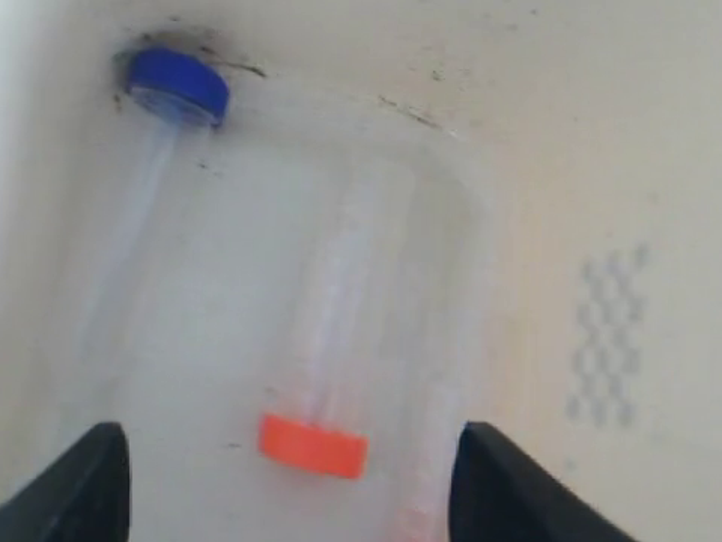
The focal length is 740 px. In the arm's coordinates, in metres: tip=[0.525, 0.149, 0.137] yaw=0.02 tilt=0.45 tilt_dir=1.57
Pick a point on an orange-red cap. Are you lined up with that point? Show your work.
Orange-red cap: pixel (298, 444)
Where the gripper would land: (285, 410)
Offset right in the picture ~ 0.005 m
Offset up in the picture ~ -0.011 m
Picture right, in the arm's axes = (cos(yaw), sin(yaw)) = (cos(0.02), sin(0.02)) = (1.000, 0.020)
Picture up, in the arm's axes = (-sin(yaw), cos(yaw)) = (-0.020, 1.000)
Move = offset right * picture right + offset up * picture up = 0.005 * (1.000, 0.020) + (-0.011) * (-0.020, 1.000) = (0.005, -0.011) m
Target = tip + move = (0.525, 0.149) + (0.005, -0.011) = (0.530, 0.138) m
Distance to move = sqrt(0.005**2 + (-0.011)**2) = 0.012 m
Lined up (within 0.02 m)? 0.012 < 0.02, so yes
